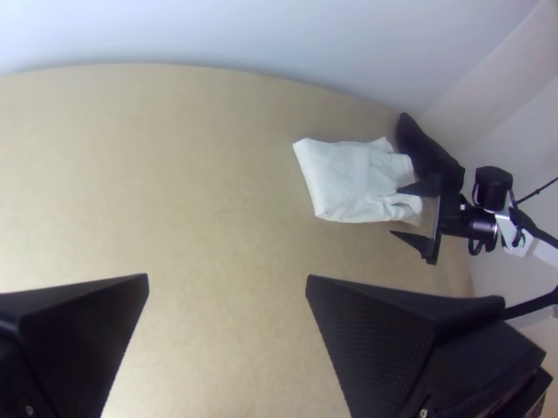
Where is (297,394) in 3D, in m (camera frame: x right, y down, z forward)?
(0.039, 0.252, 0.304)

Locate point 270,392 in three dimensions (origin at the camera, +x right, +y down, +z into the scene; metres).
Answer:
(0.001, 0.237, 0.289)

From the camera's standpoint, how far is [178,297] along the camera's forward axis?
0.285 meters

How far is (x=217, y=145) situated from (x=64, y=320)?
0.379 m

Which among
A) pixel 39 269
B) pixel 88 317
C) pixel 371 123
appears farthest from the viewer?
pixel 371 123

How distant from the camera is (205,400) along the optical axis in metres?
0.248

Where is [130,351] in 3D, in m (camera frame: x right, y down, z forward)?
(-0.157, 0.161, 0.232)

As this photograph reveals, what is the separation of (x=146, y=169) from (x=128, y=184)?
0.115 ft

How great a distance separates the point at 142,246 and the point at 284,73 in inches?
23.59

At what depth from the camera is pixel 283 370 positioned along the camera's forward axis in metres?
0.309

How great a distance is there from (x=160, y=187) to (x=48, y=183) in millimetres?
159

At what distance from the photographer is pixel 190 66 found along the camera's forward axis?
447 mm

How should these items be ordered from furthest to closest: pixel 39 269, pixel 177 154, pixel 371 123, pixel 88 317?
pixel 371 123 → pixel 177 154 → pixel 39 269 → pixel 88 317

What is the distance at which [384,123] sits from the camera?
2.346 feet

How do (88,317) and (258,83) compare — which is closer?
(88,317)

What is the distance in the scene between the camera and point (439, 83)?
88.2 centimetres

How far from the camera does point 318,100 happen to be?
58.8 cm

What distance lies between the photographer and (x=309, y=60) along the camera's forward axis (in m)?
0.651

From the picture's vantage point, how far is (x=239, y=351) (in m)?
0.294

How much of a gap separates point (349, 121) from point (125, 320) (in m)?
0.639

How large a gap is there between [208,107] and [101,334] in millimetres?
426

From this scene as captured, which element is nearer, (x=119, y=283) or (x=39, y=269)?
(x=119, y=283)

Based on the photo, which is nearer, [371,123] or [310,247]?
[310,247]
